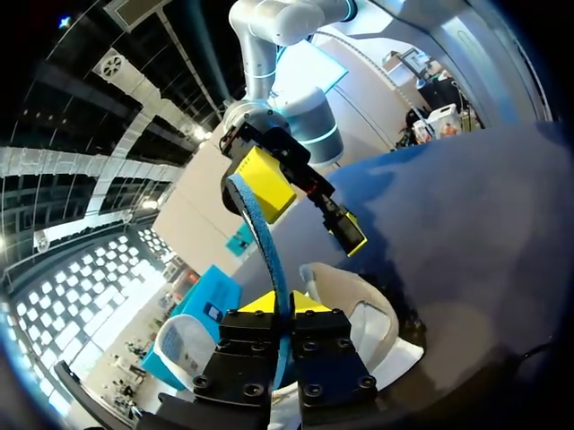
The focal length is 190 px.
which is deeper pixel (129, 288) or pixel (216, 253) pixel (129, 288)
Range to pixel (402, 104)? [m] 1.93
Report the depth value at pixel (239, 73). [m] 4.38
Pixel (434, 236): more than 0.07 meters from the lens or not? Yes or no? yes
